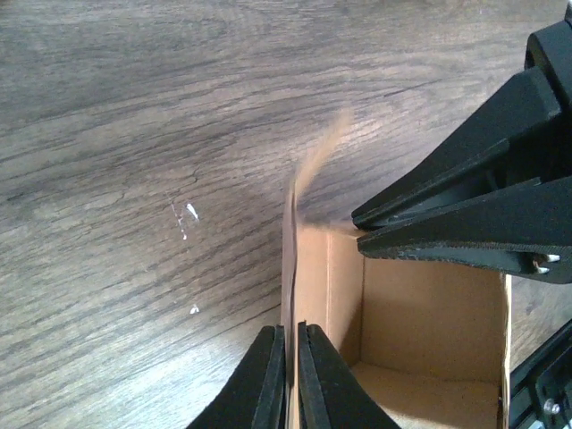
Would you say the small brown cardboard box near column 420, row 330 is less than 72 millimeters from the gripper's fingertips? True or false?
=> False
